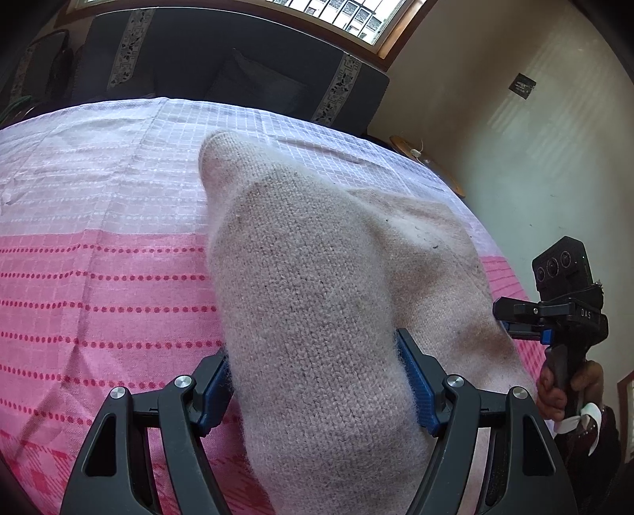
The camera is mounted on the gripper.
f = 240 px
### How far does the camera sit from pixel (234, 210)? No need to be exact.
Its depth is about 9cm.

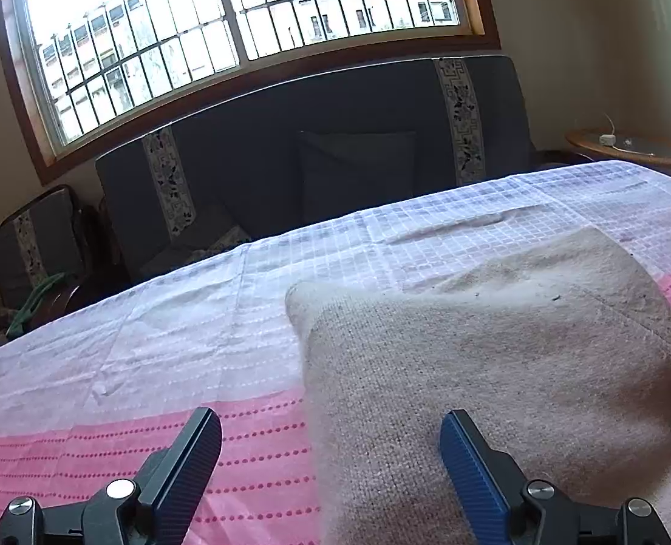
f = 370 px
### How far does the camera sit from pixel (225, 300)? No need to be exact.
Its depth is about 38cm.

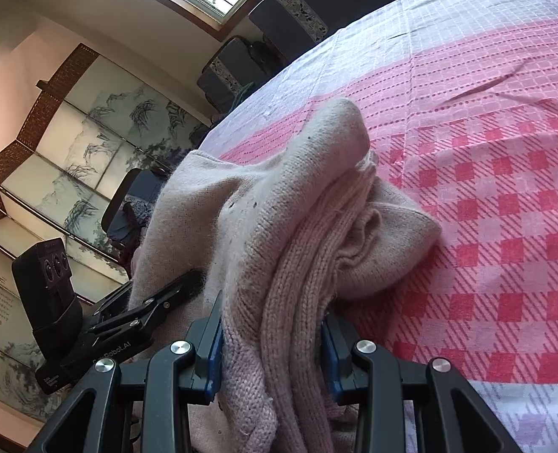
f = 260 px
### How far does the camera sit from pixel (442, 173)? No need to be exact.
Its depth is about 13cm.

